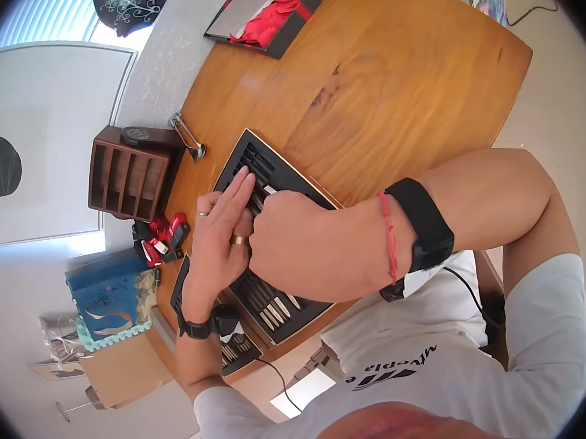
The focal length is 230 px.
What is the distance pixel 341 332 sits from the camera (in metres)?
0.469

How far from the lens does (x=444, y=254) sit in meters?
0.126

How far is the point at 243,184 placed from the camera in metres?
0.281

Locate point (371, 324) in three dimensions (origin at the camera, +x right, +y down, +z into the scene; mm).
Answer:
(162, 218, 410)

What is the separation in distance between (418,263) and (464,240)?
4.0cm

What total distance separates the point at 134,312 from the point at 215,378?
0.439 metres

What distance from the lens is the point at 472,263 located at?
0.343 m

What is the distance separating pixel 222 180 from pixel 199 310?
0.636 ft

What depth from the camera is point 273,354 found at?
0.350 m

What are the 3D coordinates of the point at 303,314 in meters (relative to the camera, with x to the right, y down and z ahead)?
(0.014, 0.126, 0.279)

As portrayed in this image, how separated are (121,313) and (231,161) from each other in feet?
1.819

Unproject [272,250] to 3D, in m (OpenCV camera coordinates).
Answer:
(-0.016, 0.026, 0.181)

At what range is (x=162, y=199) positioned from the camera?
1.516 ft

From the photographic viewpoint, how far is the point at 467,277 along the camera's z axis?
32.1 centimetres

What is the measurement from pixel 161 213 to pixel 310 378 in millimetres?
640

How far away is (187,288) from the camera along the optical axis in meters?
0.286

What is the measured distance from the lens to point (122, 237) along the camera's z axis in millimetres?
518
